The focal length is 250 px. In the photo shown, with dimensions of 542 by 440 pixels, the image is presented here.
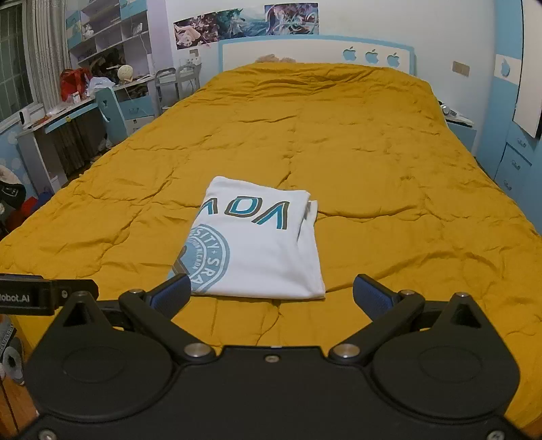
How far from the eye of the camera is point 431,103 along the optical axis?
114.7cm

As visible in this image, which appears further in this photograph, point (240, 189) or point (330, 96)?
point (330, 96)

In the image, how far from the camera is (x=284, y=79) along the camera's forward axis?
1315 millimetres

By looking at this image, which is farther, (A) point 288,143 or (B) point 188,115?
(B) point 188,115

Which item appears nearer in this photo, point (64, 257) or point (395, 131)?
point (64, 257)

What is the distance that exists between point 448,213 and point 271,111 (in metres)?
0.886

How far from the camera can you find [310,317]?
32.7 cm

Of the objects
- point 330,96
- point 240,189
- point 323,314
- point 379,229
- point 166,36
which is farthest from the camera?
point 166,36

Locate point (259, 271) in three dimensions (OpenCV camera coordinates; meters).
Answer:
(-0.021, 0.073, 0.361)

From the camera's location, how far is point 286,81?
131.9 centimetres

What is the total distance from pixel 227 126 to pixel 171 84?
3.488 feet

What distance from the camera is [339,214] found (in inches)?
19.22

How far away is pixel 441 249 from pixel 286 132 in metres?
0.654

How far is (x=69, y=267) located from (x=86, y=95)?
77.52 inches

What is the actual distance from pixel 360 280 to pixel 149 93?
1.970 metres

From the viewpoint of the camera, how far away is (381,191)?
1.728 ft

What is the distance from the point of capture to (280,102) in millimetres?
1202

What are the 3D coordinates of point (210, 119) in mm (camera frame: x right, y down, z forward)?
(-275, -443, 1015)

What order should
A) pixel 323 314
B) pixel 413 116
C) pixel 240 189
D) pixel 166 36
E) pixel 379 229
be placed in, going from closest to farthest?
pixel 323 314
pixel 379 229
pixel 240 189
pixel 413 116
pixel 166 36

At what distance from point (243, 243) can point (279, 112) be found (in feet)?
2.776

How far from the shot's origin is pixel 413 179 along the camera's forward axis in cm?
56.4

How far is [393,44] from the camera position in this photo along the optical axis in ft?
4.178

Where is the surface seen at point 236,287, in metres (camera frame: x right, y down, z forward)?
(-0.052, 0.094, 0.341)
